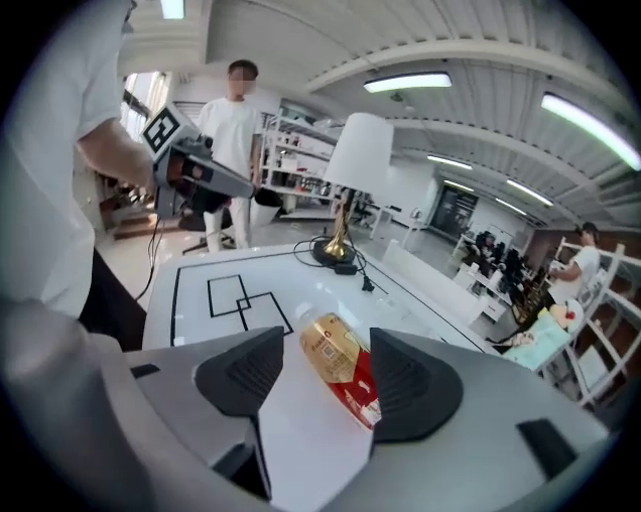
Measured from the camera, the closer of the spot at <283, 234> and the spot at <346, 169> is the spot at <346, 169>.
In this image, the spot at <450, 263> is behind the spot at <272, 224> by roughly 0.45 meters.
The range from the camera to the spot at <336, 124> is 2.39 meters.
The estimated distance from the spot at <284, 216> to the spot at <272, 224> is 0.28 meters.
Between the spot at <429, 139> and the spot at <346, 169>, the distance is 4.80 meters.
